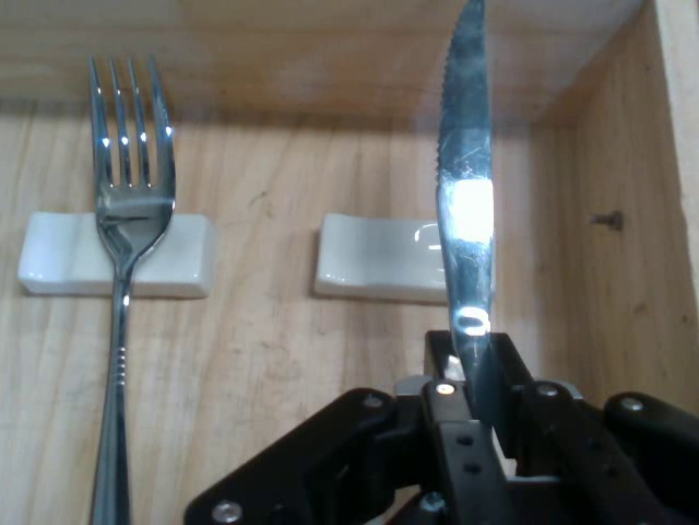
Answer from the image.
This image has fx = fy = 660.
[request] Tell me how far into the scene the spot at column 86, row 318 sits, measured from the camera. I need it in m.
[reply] 0.285 metres from the camera.
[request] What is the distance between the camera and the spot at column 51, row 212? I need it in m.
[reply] Roughly 0.302 metres from the viewpoint.
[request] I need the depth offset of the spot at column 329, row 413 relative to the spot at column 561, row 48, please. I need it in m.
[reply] Something like -0.141 metres.
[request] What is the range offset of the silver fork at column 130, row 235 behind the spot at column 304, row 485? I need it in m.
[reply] 0.166 metres, approximately.
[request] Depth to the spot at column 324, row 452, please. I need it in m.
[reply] Depth: 0.118 metres.
